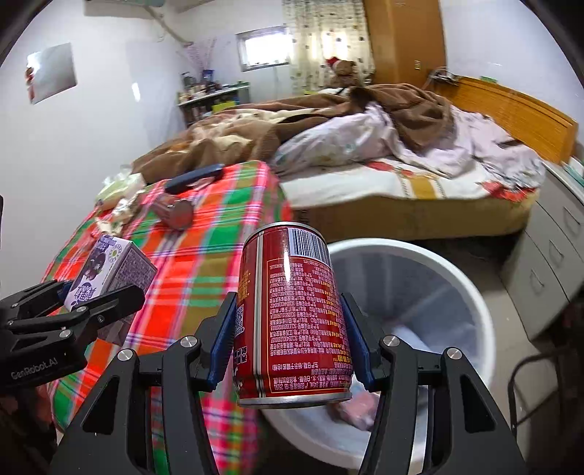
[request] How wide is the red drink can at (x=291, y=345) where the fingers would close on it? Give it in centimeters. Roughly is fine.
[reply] 5 cm.
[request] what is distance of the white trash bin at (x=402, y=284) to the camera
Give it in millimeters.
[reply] 264 mm.
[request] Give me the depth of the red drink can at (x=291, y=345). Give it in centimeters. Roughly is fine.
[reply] 8 cm.
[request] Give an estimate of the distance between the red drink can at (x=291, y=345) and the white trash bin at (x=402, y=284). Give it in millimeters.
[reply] 241 mm.
